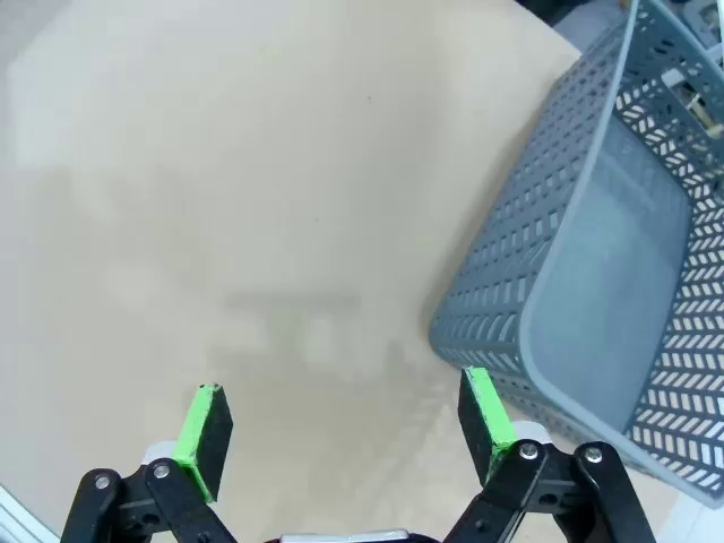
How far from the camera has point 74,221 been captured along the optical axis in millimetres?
224

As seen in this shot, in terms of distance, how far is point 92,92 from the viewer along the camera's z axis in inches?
9.21

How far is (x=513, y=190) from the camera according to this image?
0.252m

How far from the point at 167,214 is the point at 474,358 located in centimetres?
19.9

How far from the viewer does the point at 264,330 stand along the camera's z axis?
0.242 m

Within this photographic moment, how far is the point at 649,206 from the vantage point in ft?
1.026

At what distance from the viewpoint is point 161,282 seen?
23.3 centimetres

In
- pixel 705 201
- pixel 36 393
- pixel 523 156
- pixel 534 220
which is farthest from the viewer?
pixel 705 201

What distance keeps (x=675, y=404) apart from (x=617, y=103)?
0.878 feet

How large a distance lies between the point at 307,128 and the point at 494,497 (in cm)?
24.5

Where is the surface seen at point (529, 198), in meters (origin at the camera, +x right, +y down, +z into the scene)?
(0.092, -0.046, 0.210)

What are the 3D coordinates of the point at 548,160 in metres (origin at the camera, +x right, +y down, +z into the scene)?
(0.107, -0.070, 0.214)

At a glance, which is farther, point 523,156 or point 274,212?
point 523,156

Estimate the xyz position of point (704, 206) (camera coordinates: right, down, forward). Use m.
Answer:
(0.349, -0.077, 0.311)

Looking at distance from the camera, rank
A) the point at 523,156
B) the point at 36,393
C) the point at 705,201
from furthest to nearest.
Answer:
the point at 705,201 → the point at 523,156 → the point at 36,393

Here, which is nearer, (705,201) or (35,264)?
(35,264)

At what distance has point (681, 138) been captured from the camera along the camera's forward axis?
283mm

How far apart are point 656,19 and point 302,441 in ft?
1.299

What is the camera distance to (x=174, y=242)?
9.33 inches

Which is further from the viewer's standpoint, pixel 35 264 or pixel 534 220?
pixel 35 264

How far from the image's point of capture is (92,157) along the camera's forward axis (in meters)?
0.230

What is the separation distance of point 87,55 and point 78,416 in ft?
0.875

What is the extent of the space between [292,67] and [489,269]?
19.5 cm
